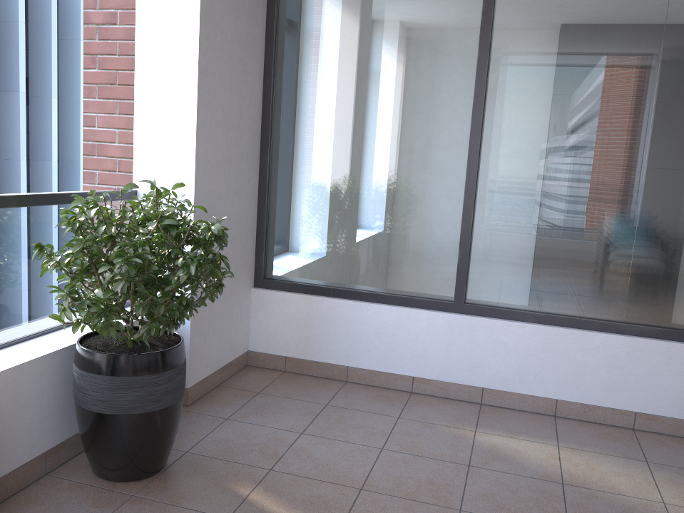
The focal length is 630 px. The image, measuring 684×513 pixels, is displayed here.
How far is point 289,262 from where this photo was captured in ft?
12.8

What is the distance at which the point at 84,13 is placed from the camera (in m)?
3.17

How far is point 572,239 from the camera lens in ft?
11.3

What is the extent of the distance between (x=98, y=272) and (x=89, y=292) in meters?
0.15

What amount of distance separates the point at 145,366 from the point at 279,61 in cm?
212

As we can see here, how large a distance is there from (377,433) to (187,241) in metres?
1.39

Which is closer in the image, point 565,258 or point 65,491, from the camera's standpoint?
point 65,491

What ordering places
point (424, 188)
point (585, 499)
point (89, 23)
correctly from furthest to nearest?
point (424, 188) → point (89, 23) → point (585, 499)

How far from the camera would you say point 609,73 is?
3282 millimetres

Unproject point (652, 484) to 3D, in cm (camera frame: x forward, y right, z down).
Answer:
(280, 137, 100)

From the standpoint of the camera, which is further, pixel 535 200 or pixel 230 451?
pixel 535 200

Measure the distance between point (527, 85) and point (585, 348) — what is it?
1445 mm

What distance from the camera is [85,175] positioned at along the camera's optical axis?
3.28 metres

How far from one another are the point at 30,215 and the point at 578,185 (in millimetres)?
2670

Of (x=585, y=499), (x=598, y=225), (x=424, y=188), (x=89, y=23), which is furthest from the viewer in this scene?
(x=424, y=188)

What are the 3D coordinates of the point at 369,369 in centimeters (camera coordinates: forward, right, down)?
(378, 17, 68)

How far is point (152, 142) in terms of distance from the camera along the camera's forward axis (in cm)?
315

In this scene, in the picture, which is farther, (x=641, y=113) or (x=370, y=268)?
(x=370, y=268)

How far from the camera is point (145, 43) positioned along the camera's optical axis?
309cm

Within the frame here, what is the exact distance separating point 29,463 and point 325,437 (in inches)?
50.7

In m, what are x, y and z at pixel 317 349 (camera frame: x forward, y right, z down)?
(3.85, -0.15, 0.57)

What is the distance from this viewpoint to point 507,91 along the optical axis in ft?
11.2

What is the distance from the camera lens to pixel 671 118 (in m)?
3.23
